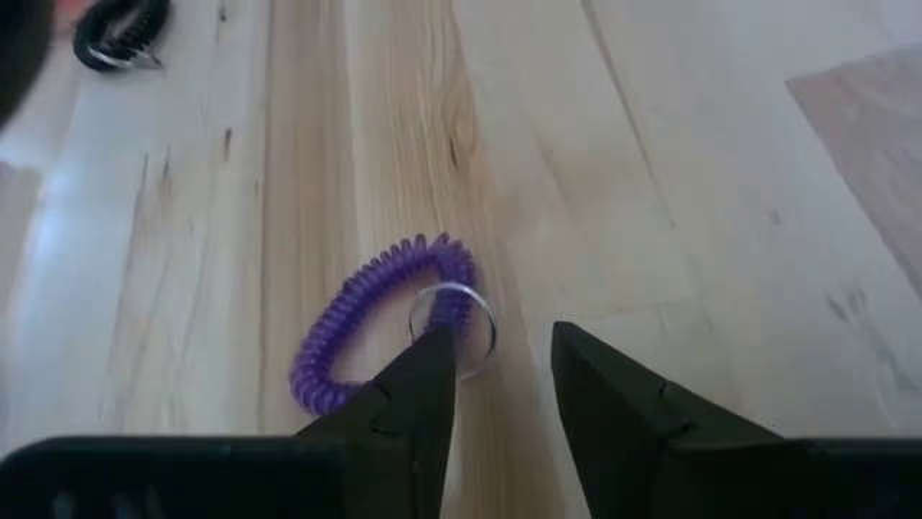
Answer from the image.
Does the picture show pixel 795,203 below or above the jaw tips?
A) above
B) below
A
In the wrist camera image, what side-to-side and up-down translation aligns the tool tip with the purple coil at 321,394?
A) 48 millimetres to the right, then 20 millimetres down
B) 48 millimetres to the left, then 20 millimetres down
B
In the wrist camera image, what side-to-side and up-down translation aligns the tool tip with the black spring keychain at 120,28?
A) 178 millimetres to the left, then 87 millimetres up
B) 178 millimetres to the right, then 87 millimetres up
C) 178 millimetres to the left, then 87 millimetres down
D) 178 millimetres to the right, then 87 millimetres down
A
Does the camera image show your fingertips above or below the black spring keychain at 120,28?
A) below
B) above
A
